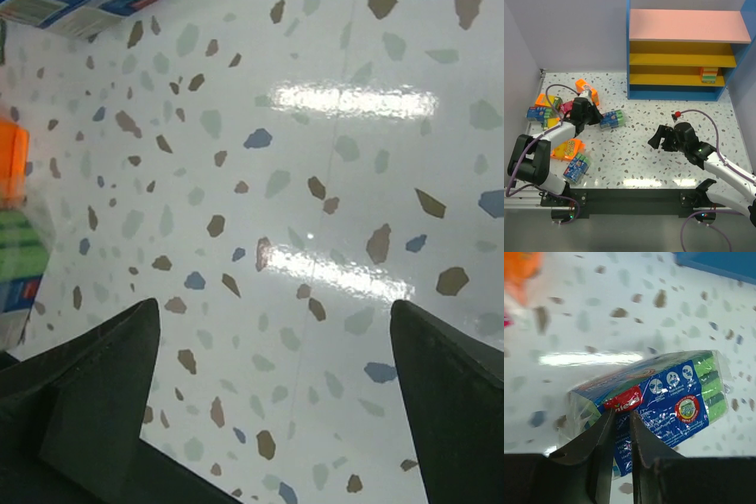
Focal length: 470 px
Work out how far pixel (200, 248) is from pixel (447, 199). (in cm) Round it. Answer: 16 centimeters
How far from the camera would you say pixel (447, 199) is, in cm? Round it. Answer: 21 centimeters
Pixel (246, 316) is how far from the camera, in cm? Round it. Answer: 29 centimeters
